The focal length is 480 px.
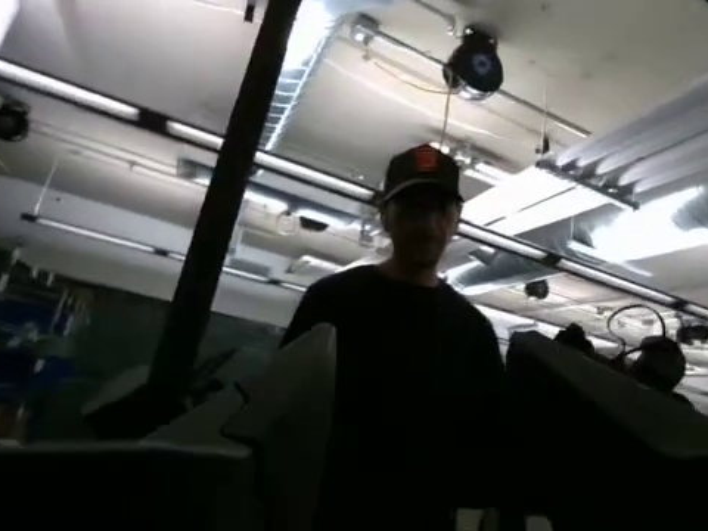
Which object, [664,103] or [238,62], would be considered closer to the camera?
[664,103]

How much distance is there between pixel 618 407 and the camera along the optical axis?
0.213 feet

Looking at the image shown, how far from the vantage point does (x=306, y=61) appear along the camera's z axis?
8.806 ft

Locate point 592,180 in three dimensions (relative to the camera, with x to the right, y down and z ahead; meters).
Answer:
(1.384, -0.493, 2.692)

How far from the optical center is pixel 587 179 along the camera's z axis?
2.685 metres

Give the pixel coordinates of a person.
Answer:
(412, 339)

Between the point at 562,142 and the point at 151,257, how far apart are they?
4.311 metres

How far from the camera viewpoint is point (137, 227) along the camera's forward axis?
5.451 m

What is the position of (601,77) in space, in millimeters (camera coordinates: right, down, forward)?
(1402, -1067, 2615)

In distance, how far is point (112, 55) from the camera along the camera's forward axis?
3423mm

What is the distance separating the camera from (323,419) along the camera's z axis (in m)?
0.093

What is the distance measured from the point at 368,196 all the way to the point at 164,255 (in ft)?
10.660

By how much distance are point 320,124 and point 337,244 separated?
186.8 centimetres

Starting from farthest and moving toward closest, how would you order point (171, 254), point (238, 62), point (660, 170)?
1. point (171, 254)
2. point (238, 62)
3. point (660, 170)

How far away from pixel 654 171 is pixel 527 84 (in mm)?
871

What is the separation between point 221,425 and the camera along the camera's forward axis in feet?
0.204

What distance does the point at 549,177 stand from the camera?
9.002ft

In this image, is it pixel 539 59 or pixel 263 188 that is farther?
pixel 263 188
